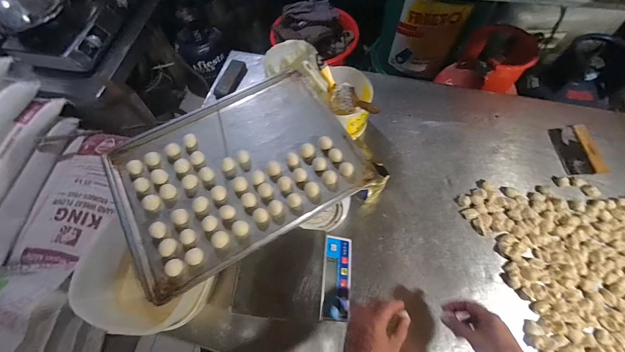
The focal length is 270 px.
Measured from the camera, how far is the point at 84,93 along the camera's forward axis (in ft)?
4.334

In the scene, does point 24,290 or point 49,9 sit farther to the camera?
point 49,9

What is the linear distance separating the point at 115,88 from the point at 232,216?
4.399 feet

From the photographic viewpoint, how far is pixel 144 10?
5.073 feet

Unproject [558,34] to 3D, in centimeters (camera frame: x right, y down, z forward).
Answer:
(102.2, -58.7, 112.7)

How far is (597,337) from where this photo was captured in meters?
0.565

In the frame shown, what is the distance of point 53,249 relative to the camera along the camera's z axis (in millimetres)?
1202

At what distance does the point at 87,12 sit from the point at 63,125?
0.593 meters

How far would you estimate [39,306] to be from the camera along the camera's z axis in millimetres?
959

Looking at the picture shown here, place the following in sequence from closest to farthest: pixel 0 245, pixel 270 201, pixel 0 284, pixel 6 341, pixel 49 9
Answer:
pixel 270 201 < pixel 6 341 < pixel 0 284 < pixel 0 245 < pixel 49 9

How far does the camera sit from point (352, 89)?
26.78 inches

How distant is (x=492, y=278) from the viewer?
62.0 cm

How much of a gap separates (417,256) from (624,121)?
75.1 centimetres

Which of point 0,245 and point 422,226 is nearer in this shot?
point 422,226

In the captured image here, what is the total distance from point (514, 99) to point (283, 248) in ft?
2.633

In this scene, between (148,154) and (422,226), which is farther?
(422,226)

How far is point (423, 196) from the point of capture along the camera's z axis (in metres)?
0.707

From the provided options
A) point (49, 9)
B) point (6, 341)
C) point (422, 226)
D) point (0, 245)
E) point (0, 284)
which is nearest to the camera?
point (422, 226)

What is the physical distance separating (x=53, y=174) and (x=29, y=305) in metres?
0.639

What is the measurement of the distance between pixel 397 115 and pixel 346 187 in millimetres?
399

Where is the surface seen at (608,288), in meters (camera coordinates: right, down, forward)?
(0.653, 0.247, 0.598)

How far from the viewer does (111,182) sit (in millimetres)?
537

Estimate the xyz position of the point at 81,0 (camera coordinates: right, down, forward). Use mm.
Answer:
(-1138, -863, 1336)
